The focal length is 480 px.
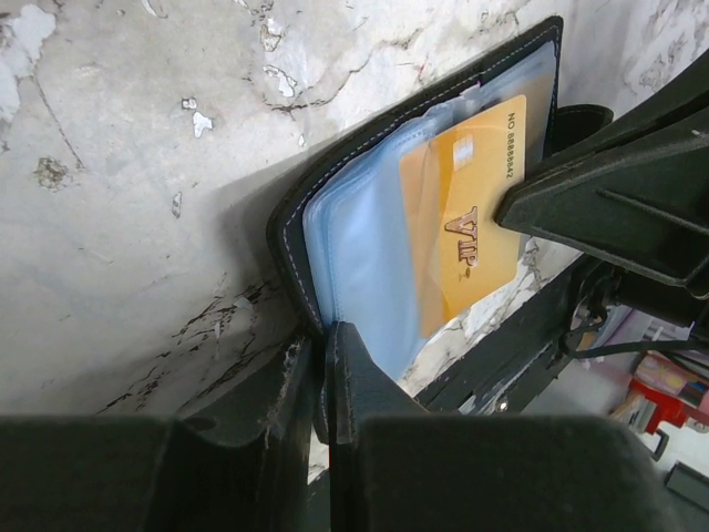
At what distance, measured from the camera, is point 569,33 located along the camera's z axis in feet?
0.66

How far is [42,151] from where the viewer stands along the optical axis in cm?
8.3

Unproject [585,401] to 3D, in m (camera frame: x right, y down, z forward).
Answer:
(0.271, 0.159, 0.560)

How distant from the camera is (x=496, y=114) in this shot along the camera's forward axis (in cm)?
16.4

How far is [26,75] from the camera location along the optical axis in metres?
0.08

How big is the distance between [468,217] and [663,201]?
0.07 m

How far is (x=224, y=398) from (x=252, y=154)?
5.7 cm

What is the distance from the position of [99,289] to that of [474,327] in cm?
19.1

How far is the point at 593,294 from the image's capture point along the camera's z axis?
364 millimetres

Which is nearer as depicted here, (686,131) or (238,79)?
(238,79)

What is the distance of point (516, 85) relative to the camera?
0.17m

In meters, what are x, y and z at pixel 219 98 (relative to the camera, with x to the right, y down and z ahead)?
(-0.029, -0.036, 0.102)

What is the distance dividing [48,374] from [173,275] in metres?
0.03

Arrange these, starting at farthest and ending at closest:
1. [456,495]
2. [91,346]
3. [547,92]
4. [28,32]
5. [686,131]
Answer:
[547,92]
[686,131]
[91,346]
[28,32]
[456,495]

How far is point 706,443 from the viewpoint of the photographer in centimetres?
243.0

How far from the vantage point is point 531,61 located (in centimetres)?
17.5

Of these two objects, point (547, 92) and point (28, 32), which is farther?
point (547, 92)
